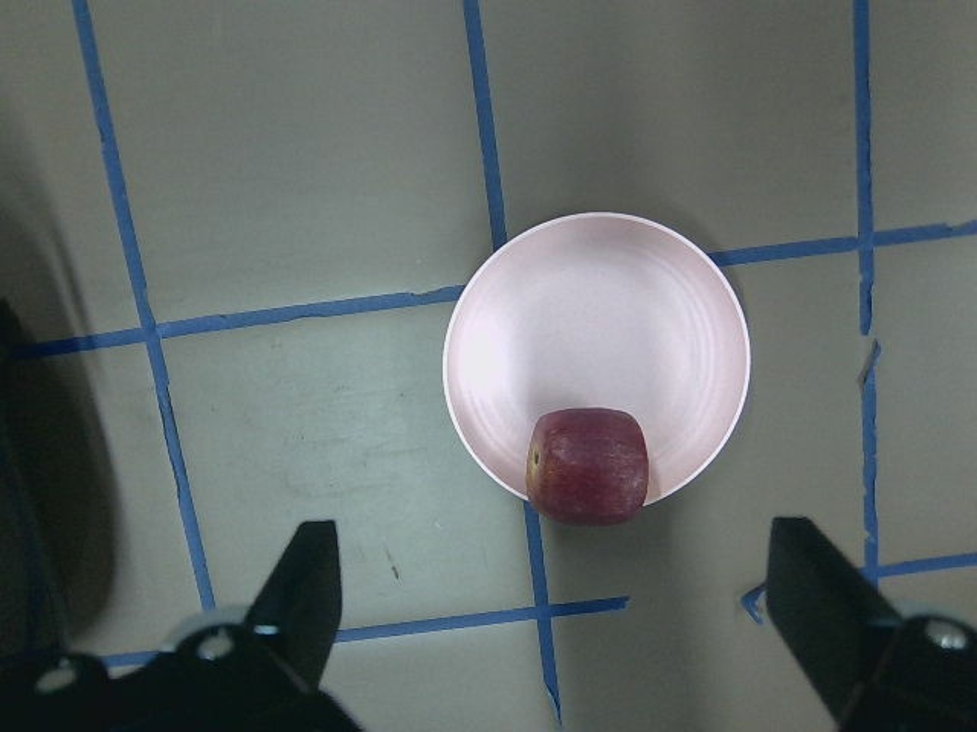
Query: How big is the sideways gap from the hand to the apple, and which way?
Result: 34 mm to the right
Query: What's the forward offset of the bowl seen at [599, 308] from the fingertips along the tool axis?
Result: 321 mm
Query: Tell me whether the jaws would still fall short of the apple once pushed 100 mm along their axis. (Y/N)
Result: Y
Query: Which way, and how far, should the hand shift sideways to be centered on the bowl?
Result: 46 mm to the right
